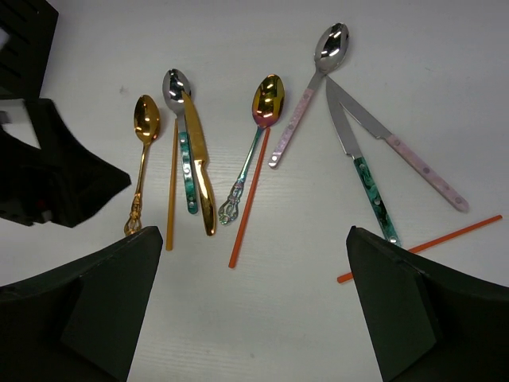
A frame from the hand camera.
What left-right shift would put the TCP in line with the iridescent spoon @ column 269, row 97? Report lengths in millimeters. right: 20 millimeters
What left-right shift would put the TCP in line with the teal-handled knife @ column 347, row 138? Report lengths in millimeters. right: 117 millimeters
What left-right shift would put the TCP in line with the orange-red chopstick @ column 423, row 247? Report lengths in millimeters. right: 187 millimeters
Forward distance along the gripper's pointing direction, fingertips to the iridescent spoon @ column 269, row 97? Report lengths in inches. approx. 10.5 inches
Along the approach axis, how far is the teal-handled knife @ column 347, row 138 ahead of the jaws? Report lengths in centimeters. approx. 22.2 centimeters
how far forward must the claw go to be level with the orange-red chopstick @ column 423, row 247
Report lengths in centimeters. approx. 9.5 centimeters
